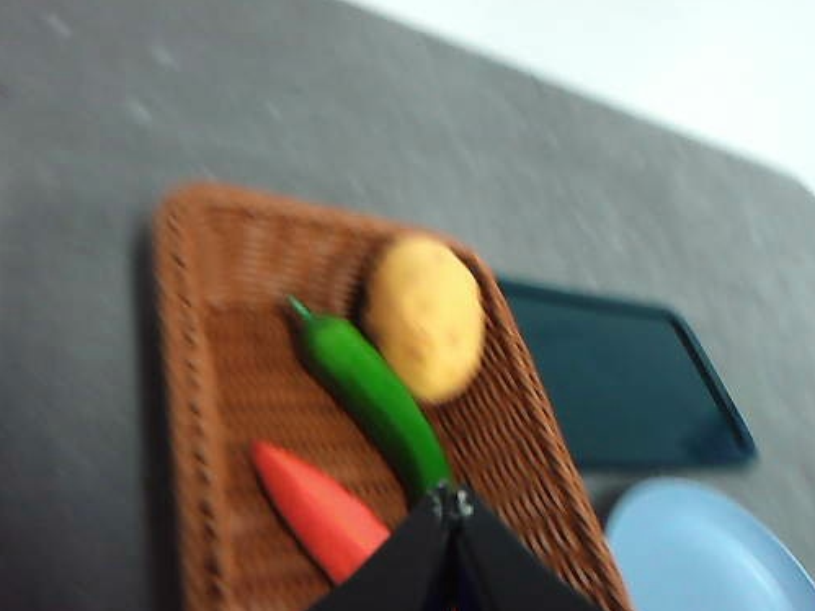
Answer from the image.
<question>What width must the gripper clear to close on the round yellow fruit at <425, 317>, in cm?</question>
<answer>roughly 6.7 cm</answer>
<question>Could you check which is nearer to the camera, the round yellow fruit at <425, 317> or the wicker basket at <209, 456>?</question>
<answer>the wicker basket</answer>
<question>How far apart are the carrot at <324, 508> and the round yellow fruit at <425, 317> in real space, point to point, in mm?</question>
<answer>roughly 114 mm</answer>
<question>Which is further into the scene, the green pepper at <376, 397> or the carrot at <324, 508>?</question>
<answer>the green pepper</answer>
